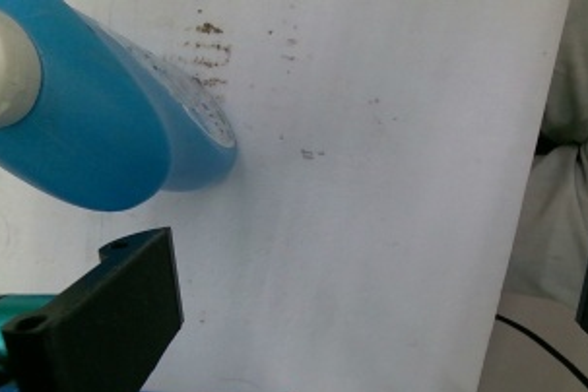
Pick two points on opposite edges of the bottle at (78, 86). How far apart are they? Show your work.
True size ≈ 5.5 cm
Endpoints: (25, 178), (110, 33)
Apparent size = √((110 - 25)² + (178 - 33)²) = 168 px
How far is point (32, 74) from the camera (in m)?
0.109
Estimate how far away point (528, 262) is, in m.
0.458
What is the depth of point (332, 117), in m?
0.292
